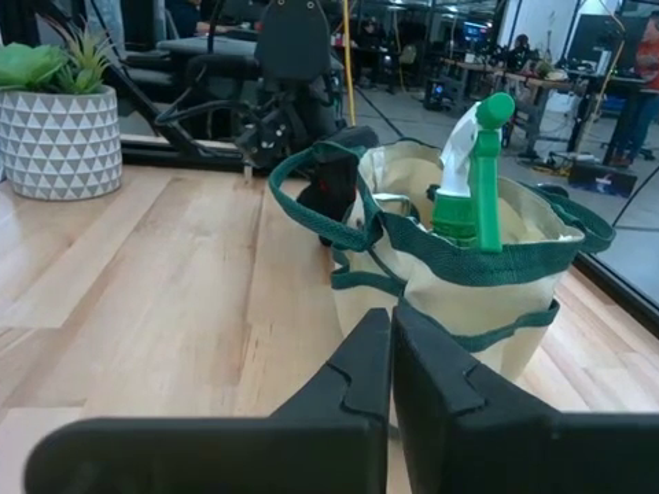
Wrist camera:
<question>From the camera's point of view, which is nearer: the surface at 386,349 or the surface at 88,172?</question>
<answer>the surface at 386,349</answer>
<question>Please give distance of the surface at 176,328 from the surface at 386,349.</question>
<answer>315mm</answer>
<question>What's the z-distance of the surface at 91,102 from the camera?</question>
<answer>530mm</answer>
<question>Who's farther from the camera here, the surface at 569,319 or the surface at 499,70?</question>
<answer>the surface at 499,70</answer>
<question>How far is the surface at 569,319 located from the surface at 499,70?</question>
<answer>5557mm</answer>
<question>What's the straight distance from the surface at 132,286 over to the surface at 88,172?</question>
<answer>228mm</answer>
